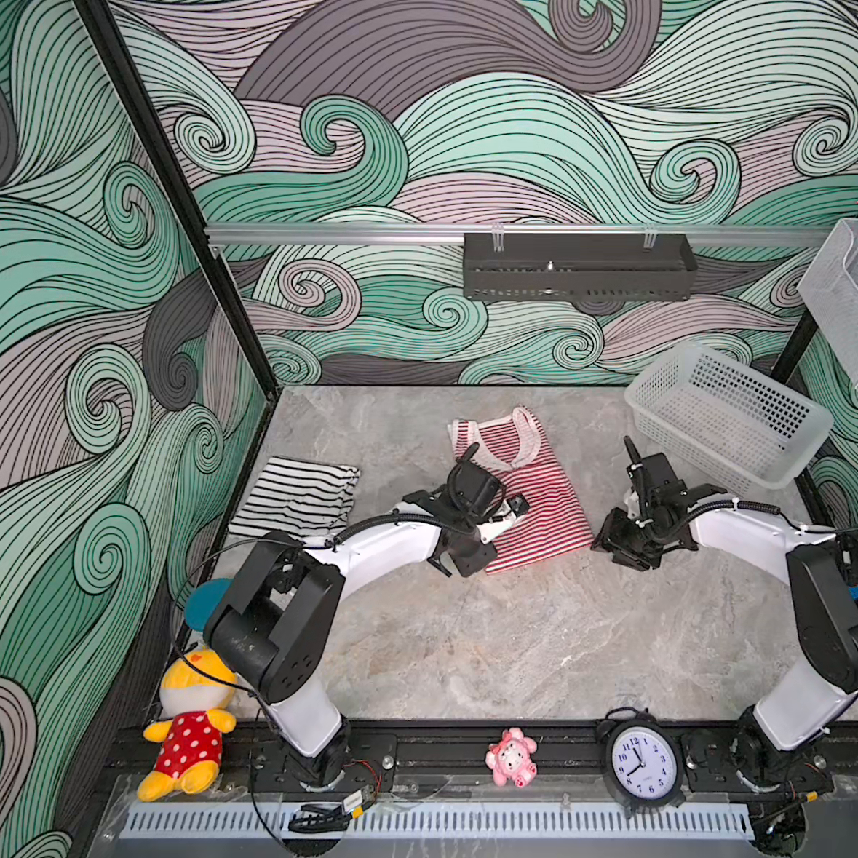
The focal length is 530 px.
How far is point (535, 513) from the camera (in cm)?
99.1
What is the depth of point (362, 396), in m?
1.226
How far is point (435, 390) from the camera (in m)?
1.232
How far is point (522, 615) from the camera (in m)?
0.896
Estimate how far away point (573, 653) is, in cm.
85.3
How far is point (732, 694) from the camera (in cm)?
81.2
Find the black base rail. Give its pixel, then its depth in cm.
(379, 758), 74.7 cm
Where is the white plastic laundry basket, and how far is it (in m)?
(735, 418), 1.167 m
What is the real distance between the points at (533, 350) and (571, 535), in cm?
45.0
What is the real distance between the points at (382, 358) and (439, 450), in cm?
28.1
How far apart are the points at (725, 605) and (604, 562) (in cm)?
21.2
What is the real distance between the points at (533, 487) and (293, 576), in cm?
58.2
